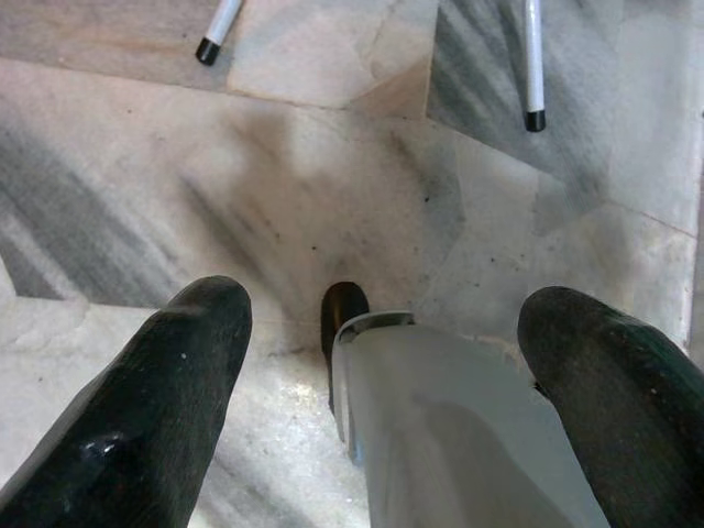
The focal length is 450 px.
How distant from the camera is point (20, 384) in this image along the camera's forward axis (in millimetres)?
578

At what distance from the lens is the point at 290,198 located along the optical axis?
0.633 meters

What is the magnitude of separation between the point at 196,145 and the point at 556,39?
23.01 inches

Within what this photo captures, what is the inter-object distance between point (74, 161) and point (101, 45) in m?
0.164

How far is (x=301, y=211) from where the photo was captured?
63.4 centimetres

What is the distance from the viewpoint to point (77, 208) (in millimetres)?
594

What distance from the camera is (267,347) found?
61.9cm

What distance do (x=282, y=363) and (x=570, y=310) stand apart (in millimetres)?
567

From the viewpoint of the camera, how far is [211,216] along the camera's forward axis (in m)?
0.617

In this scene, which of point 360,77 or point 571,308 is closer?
point 571,308

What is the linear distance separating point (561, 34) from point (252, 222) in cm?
57.5

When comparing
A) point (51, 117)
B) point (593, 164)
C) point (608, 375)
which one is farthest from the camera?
point (593, 164)

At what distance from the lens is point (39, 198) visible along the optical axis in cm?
58.9

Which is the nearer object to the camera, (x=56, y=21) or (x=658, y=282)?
(x=56, y=21)

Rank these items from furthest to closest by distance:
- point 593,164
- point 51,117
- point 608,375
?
point 593,164 → point 51,117 → point 608,375

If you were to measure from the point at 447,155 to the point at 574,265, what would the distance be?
0.266 meters

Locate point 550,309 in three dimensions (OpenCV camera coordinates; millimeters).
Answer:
(40, 9, 92)

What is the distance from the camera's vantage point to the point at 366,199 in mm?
649

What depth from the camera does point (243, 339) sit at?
0.098m

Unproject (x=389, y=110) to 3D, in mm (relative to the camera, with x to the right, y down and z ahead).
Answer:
(46, -227, 659)

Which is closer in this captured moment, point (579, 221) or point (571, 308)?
point (571, 308)

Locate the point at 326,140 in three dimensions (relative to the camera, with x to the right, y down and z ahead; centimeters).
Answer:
(-4.7, -17.8, 64.3)

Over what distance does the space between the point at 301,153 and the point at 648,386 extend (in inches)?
24.05
